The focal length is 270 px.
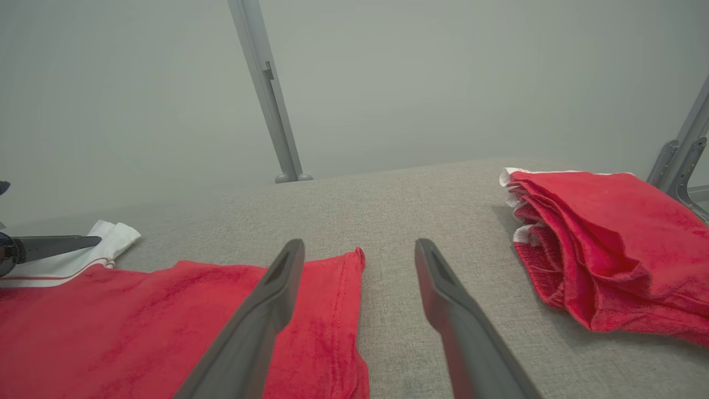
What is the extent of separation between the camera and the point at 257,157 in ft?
2.370

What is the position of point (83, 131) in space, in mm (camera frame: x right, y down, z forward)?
(-686, -230, 675)

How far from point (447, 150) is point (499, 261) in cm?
52.7

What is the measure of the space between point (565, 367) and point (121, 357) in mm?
290

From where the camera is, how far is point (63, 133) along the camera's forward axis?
0.676m

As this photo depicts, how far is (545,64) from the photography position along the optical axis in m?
0.574

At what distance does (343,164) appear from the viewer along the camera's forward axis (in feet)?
2.365

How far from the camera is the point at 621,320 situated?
15.3 centimetres

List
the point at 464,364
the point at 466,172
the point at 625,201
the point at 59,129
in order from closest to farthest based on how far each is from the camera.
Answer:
the point at 464,364 < the point at 625,201 < the point at 466,172 < the point at 59,129

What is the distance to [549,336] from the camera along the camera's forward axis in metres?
0.174

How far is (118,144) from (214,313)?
2.481 ft

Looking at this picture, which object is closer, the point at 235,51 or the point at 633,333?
the point at 633,333

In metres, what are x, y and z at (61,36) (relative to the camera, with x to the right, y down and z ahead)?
(-0.631, -0.402, 0.551)

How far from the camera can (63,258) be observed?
30.3 cm

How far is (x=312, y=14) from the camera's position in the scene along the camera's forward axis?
531 millimetres

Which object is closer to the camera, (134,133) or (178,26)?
(178,26)

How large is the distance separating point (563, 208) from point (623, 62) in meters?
0.684

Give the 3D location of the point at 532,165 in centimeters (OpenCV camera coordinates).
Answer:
(25.4, -7.9, 37.8)

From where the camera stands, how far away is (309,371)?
0.160m

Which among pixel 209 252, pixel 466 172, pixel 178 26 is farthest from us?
pixel 178 26

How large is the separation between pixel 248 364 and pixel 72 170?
40.75 inches

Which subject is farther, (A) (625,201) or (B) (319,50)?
(B) (319,50)

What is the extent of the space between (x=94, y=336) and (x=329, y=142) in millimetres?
577
